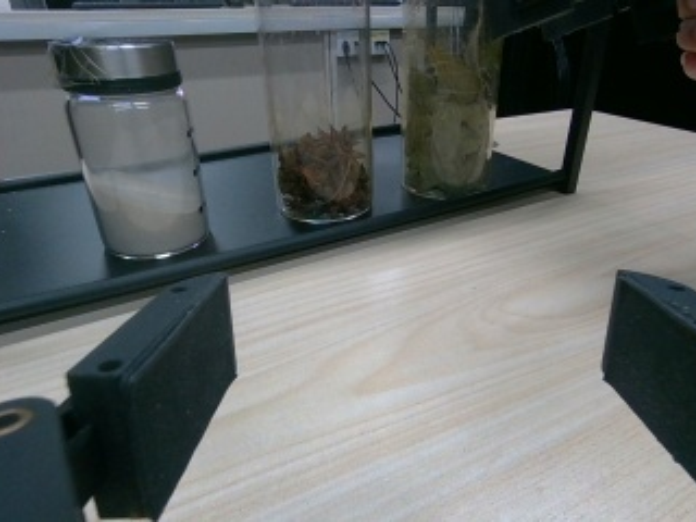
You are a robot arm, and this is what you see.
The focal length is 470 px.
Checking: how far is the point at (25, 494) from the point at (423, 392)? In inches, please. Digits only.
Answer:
5.8
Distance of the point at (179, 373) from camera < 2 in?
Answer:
No.
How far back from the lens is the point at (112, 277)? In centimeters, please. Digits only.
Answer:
25.0
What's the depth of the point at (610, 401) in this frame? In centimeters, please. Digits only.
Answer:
17.0
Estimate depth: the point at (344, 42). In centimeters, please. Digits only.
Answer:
25.5
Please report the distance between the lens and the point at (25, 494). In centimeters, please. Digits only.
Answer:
4.9
